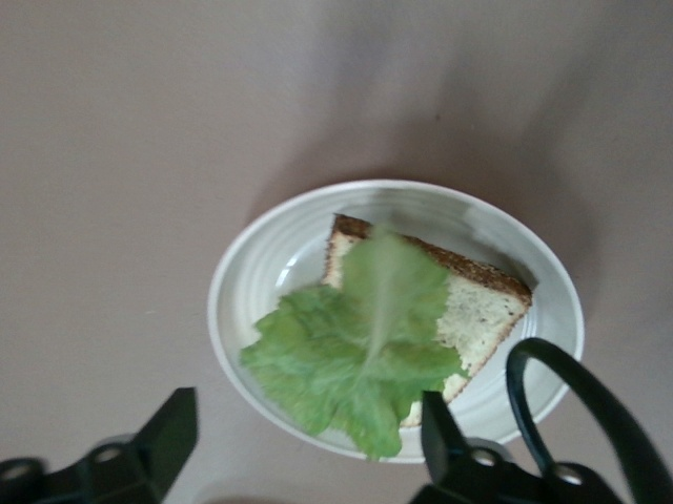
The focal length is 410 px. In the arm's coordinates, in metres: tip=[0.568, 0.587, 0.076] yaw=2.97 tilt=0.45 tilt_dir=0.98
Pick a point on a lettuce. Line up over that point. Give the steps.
Lettuce: at (344, 357)
Spot straight below the gripper: (330, 339)
Error right in the picture ~ 0.007 m
Error up in the picture ~ -0.005 m
Picture right, in the arm's axes = (cos(yaw), sin(yaw)) = (cos(2.97), sin(2.97)) = (-0.985, 0.171)
Picture up, in the arm's axes = (-sin(yaw), cos(yaw)) = (-0.171, -0.985)
Move = error right * picture right + error up * picture up = 0.007 * (-0.985, 0.171) + (-0.005) * (-0.171, -0.985) = (-0.006, 0.006) m
Goal = tip + move = (0.568, 0.587) + (-0.006, 0.006) = (0.562, 0.593) m
Distance to move = sqrt((-0.006)**2 + 0.006**2) = 0.008 m
Already lined up (within 0.02 m)? 0.008 < 0.02, so yes
